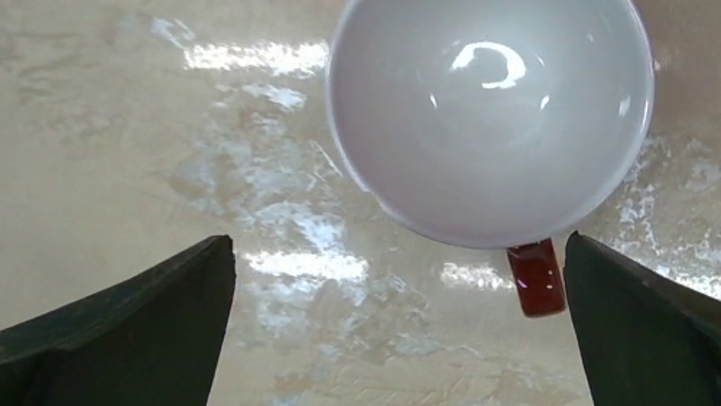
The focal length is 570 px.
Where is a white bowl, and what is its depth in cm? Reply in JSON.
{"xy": [493, 77], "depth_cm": 27.0}
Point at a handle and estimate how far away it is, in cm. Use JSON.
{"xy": [533, 265], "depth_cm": 20.7}
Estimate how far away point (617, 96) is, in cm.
20.3
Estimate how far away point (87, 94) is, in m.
0.311
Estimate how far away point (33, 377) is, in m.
0.070
